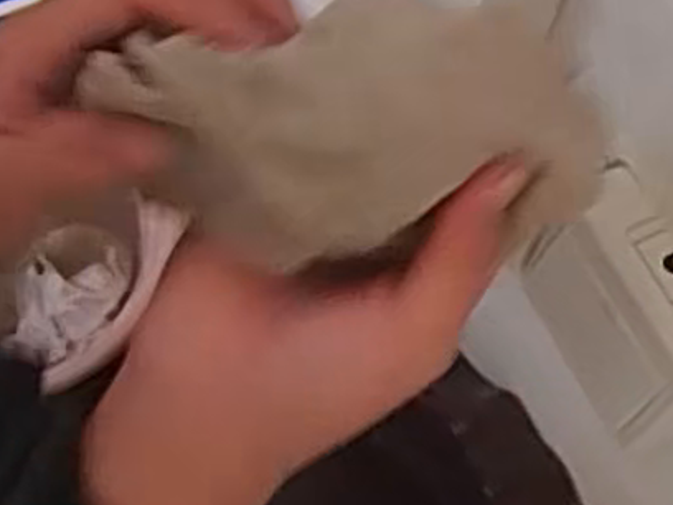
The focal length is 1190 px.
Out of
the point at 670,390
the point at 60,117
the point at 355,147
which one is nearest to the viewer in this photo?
the point at 355,147

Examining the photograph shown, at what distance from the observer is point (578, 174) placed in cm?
32.7

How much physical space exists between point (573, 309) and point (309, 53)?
0.185m

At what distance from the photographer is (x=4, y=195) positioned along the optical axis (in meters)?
0.350

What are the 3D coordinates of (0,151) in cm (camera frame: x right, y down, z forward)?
(-9.9, -3.0, 34.5)

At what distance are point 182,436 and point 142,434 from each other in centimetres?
1.2

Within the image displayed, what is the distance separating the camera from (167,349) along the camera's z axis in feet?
1.124

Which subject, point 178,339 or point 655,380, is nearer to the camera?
point 178,339

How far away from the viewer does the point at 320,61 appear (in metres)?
0.307

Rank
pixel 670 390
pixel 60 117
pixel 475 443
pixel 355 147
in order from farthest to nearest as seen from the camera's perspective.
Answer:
1. pixel 475 443
2. pixel 670 390
3. pixel 60 117
4. pixel 355 147

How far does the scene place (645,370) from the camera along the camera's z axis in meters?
0.417

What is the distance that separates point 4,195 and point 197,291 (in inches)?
2.59

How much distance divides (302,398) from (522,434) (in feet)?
0.950

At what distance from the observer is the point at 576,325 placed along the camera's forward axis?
1.484ft

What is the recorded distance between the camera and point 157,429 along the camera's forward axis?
34.1 cm

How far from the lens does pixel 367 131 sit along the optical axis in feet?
1.002

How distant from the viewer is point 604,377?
0.443 m

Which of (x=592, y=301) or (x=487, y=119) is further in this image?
(x=592, y=301)

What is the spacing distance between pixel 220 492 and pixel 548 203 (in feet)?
0.411

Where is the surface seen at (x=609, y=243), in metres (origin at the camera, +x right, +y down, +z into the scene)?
(0.094, -0.003, 0.414)

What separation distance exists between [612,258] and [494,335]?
0.199m

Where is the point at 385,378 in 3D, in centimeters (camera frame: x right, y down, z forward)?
(1.4, 3.5, 33.4)

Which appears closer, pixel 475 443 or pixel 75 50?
pixel 75 50
